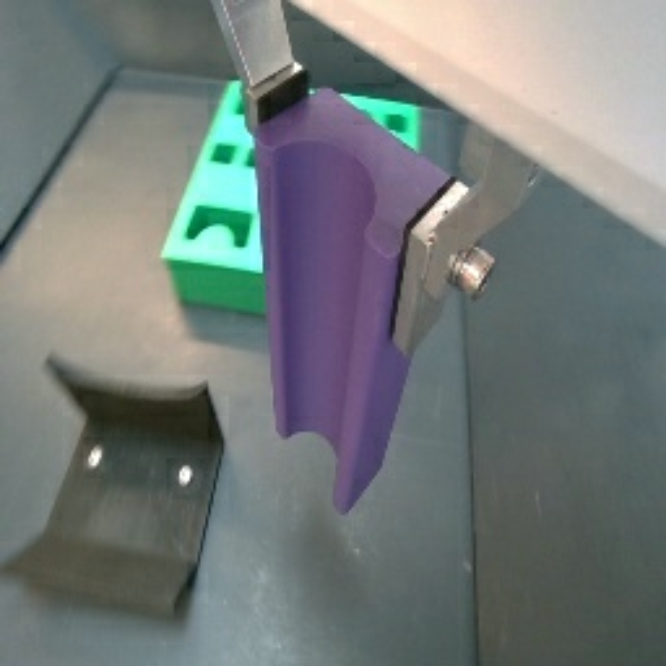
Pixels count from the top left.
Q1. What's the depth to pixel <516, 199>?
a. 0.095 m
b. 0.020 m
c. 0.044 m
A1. a. 0.095 m

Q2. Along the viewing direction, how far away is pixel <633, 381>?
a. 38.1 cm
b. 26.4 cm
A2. b. 26.4 cm

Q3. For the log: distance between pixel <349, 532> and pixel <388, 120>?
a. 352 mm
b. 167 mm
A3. a. 352 mm

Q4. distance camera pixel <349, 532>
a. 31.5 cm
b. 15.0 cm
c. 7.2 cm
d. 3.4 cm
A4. a. 31.5 cm

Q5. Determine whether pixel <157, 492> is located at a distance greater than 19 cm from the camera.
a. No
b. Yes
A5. b. Yes

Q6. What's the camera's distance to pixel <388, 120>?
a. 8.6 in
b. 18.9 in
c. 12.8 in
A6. b. 18.9 in

